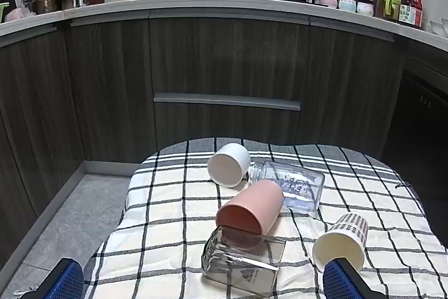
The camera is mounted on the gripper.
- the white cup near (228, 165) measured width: 8.4 cm
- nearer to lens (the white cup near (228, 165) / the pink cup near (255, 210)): the pink cup
